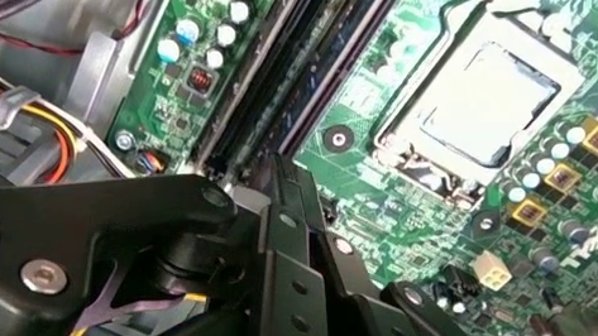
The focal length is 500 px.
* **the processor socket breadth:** 5.2 cm
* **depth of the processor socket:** 17.7 cm
